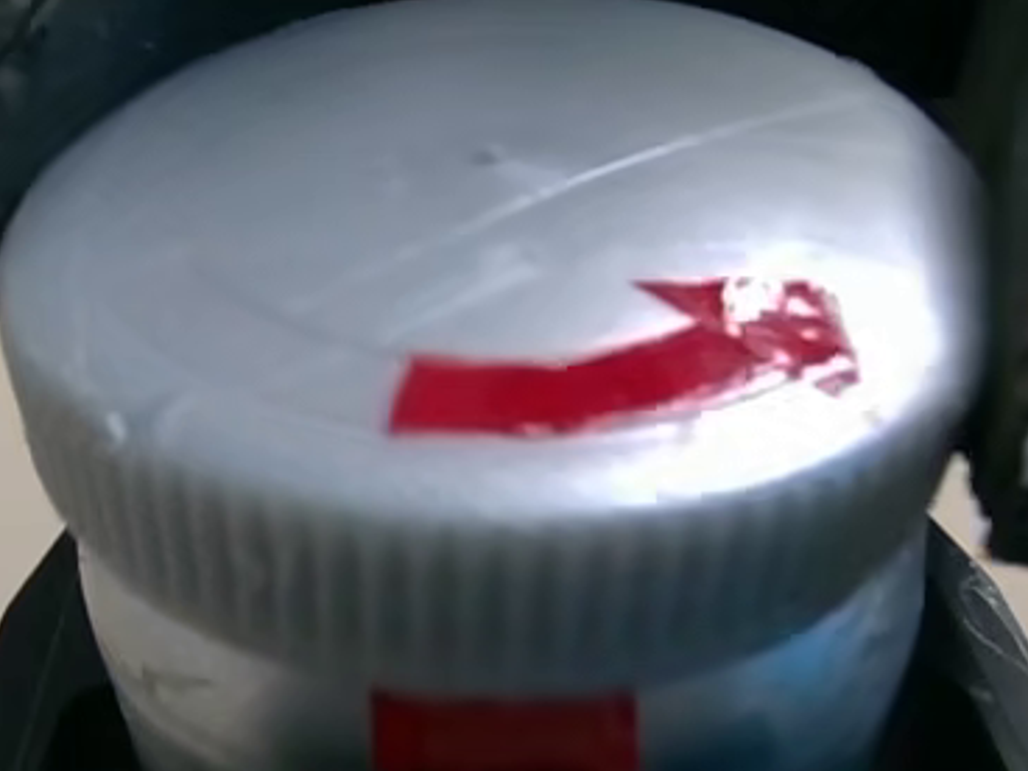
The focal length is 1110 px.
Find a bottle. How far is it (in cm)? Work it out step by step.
Position in the image: (479, 710)
Edges: (24, 420), (968, 398)
Apparent size = sqrt((968 - 24)^2 + (420 - 398)^2) = 944 px
Physical size ≈ 5.3 cm
Distance from the camera = focal length * physical size / apparent size = 1110 * 5.3 / 944 = 6.2 cm
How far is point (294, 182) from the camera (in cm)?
7.3
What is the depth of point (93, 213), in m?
0.07
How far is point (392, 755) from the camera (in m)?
0.06
